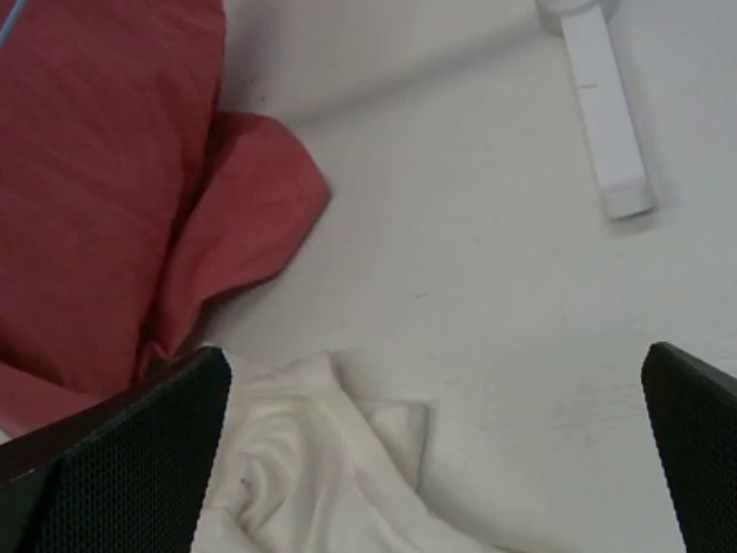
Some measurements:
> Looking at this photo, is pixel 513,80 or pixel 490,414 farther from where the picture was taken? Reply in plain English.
Pixel 513,80 is the more distant one.
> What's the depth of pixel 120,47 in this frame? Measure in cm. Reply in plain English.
Depth: 49.6 cm.
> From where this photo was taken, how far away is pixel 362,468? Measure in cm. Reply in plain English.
Looks like 42.4 cm.
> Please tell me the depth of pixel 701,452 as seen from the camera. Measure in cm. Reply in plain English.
Looks like 11.7 cm.
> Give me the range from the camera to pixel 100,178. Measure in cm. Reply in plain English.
48.5 cm.
